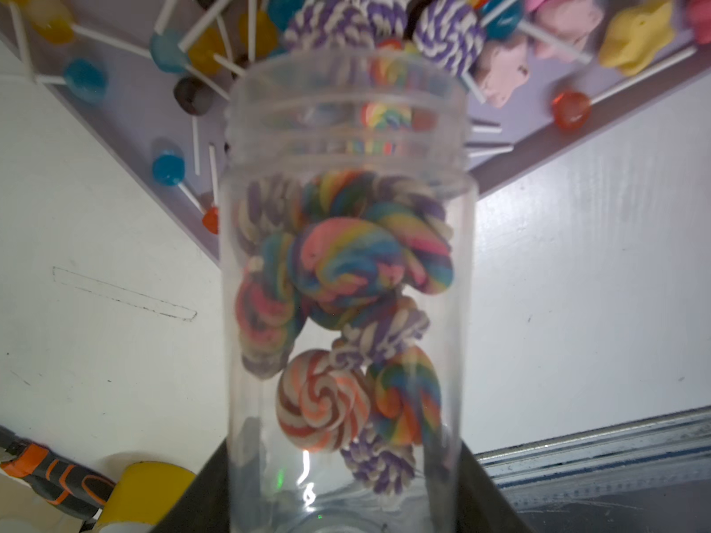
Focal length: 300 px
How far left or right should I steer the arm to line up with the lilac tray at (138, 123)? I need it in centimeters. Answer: left: 9.9
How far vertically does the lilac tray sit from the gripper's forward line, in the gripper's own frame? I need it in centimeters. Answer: up: 8.0
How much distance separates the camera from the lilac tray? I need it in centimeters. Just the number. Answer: 14.3
